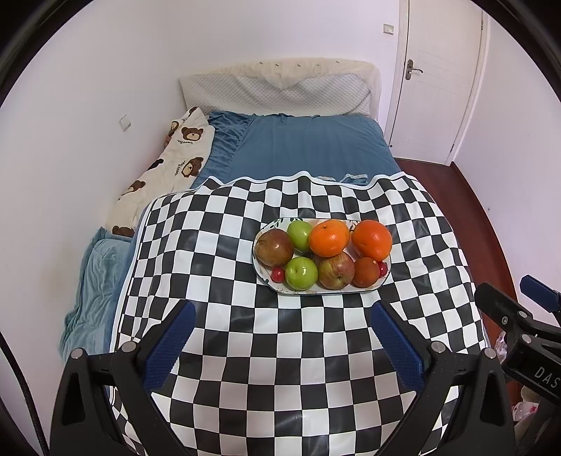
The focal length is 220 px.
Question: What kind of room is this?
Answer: It looks like a bedroom with a bed in it.

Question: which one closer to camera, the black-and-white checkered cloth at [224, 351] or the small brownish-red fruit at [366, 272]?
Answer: black-and-white checkered cloth

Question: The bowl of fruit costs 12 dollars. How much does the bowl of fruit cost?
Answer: The bowl of fruit costs 12 dollars.

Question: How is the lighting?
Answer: The scene is brightly and evenly lit.

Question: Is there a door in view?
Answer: Yes, a white one.

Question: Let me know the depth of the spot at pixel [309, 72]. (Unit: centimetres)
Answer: 122.0

